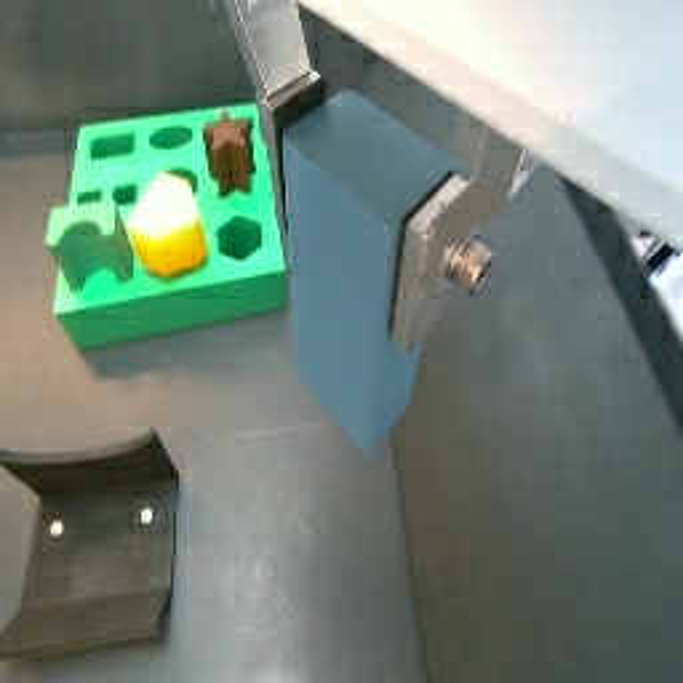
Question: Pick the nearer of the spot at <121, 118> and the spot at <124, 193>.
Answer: the spot at <124, 193>

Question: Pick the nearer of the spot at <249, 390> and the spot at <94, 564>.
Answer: the spot at <94, 564>

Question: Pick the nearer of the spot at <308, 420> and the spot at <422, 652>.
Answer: the spot at <422, 652>

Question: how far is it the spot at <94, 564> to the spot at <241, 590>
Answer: Estimated: 12 cm.

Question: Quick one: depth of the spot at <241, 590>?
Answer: Its depth is about 35 cm.

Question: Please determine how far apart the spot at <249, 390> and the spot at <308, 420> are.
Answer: Looks like 7 cm.

